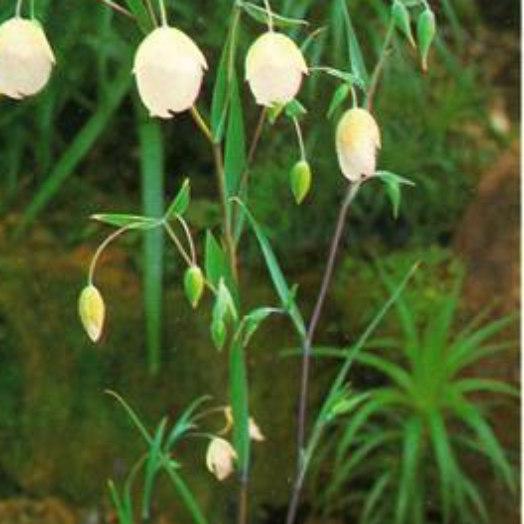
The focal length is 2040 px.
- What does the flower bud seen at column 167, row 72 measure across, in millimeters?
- 52 mm
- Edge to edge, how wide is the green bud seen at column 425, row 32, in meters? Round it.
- 0.01 m
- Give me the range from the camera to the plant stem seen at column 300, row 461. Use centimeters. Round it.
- 143 cm
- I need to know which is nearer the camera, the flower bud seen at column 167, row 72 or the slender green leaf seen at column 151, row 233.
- the flower bud
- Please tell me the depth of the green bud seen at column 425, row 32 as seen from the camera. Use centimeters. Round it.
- 126 cm
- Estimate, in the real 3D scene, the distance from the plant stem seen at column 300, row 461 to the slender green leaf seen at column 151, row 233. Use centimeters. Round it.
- 29 cm
